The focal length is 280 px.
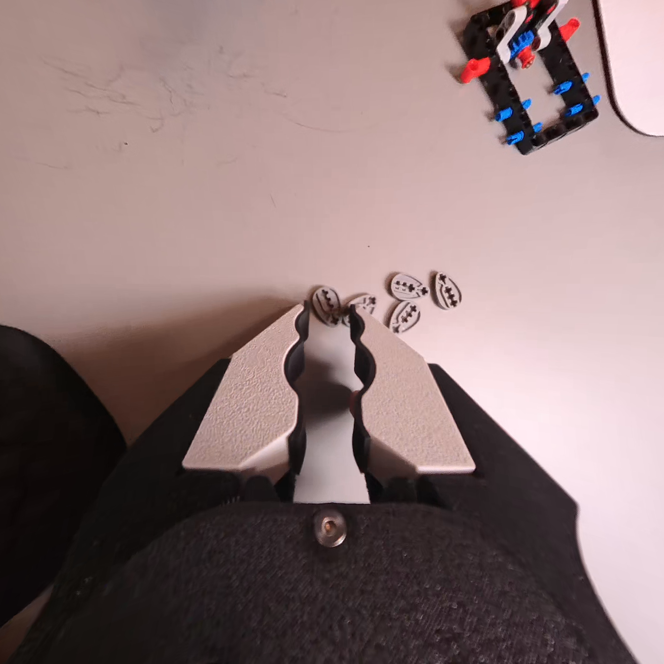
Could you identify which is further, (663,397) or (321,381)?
(663,397)

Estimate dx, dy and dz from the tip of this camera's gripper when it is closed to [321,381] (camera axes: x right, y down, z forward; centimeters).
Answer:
(-0.6, 4.2, 0.3)

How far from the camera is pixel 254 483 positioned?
0.195ft

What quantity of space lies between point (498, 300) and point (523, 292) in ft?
0.059

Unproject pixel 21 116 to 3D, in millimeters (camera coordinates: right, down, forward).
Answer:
(-162, -112, 145)

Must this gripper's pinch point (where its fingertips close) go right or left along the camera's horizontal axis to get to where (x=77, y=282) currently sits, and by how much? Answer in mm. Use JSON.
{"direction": "left", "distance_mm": 131}

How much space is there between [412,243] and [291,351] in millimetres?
110

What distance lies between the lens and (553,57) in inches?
7.09

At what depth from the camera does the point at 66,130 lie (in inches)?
5.81

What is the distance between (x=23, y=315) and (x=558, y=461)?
0.305 meters

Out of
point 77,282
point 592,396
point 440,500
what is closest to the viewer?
point 440,500

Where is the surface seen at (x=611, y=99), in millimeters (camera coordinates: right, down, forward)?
(191, -159, 191)

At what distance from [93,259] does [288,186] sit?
0.363ft

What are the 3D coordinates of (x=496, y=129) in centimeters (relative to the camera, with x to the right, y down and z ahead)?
(10.6, -13.0, 17.8)

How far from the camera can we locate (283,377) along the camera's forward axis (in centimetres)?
8.7

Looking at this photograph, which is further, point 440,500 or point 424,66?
point 424,66

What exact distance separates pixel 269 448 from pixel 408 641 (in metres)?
0.041

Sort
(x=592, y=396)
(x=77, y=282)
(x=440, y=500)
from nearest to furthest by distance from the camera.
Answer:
(x=440, y=500), (x=77, y=282), (x=592, y=396)

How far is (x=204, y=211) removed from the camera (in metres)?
0.154

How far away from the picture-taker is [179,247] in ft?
0.495

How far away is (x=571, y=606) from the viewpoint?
43mm

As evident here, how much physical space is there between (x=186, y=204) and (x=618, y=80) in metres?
0.293

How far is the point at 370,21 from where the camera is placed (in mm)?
173

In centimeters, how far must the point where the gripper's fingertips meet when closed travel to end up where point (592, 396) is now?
17.3

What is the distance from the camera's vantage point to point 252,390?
0.083 meters

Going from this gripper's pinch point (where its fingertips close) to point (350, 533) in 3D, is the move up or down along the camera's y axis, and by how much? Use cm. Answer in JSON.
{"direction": "down", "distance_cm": 5.0}
